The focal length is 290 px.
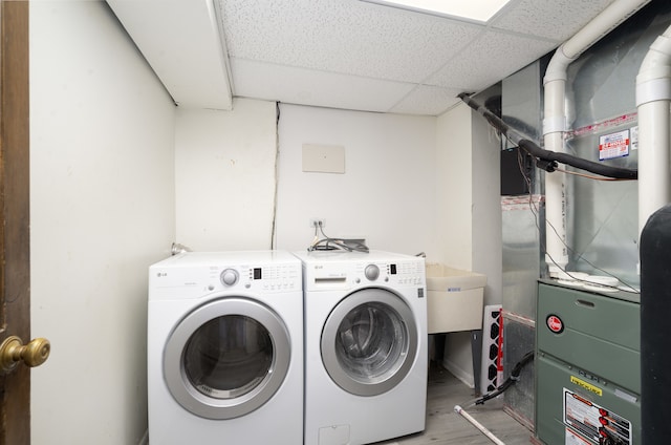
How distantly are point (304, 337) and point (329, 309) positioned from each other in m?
0.19

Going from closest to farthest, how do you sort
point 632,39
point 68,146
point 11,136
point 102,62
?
1. point 11,136
2. point 68,146
3. point 102,62
4. point 632,39

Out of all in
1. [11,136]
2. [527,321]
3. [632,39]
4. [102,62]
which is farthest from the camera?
[527,321]

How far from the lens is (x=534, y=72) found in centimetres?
162

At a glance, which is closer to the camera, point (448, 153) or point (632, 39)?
point (632, 39)

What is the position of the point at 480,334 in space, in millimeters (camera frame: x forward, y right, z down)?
(1887, 961, 739)

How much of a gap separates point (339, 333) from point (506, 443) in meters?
1.04

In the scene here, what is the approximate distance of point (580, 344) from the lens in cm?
121

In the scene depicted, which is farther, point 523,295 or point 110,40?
point 523,295

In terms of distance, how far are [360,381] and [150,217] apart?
1.39 m

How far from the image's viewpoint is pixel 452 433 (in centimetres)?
155

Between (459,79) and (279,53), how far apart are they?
113 centimetres

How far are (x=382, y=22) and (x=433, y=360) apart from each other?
2.44 metres

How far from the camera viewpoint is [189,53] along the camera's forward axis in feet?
4.45

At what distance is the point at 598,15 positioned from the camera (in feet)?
4.10

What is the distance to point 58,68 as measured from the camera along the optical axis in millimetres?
843

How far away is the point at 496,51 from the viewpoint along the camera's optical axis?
1521 millimetres

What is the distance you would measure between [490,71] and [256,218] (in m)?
1.81

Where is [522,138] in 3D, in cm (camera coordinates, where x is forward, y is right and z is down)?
(169, 111, -50)

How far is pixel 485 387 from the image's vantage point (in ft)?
6.16

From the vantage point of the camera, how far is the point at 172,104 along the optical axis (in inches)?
75.8

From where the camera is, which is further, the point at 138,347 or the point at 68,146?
the point at 138,347

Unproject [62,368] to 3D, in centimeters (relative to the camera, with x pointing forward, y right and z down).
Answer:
(86, -82, 44)
